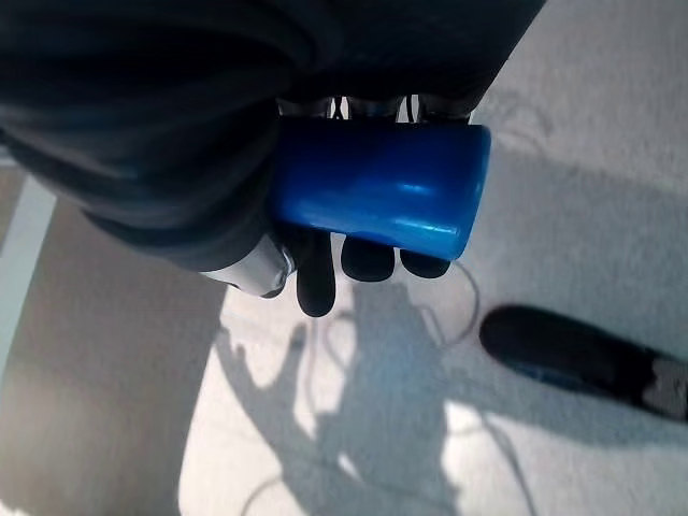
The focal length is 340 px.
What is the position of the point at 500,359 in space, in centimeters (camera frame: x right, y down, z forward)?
(20.8, 10.2, 40.8)

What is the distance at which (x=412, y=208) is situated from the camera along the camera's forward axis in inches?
3.33

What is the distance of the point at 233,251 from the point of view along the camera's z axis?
7.6 centimetres

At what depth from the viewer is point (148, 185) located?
5.1 centimetres

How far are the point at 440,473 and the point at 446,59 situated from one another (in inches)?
17.91

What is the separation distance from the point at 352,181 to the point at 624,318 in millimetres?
460

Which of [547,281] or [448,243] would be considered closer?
[448,243]

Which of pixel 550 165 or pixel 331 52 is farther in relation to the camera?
pixel 550 165

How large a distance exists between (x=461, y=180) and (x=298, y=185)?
0.04 meters

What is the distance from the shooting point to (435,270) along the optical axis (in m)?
0.12

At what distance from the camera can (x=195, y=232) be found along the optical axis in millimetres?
66

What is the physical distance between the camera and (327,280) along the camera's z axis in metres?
0.13

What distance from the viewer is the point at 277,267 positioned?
0.10 m

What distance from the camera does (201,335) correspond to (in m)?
0.48

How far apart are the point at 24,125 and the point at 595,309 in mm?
500

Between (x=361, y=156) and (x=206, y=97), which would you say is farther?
(x=361, y=156)

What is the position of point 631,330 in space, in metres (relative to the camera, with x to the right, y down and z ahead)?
(0.351, 0.065, 0.389)
